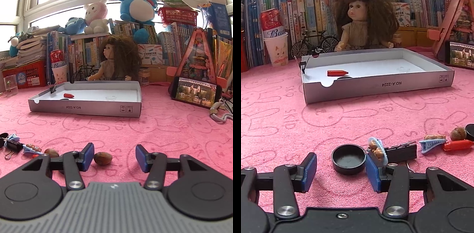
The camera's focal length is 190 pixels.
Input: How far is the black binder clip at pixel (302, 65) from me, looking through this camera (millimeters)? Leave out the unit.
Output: 380
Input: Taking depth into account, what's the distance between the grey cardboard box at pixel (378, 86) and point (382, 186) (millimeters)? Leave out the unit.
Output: 230
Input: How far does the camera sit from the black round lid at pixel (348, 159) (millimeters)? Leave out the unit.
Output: 179
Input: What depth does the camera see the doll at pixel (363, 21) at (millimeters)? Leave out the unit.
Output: 522
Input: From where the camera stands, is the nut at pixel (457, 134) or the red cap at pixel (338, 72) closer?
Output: nut
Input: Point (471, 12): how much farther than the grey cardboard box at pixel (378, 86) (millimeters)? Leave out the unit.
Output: 126
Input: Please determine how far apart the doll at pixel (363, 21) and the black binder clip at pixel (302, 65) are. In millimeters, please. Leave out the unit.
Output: 270
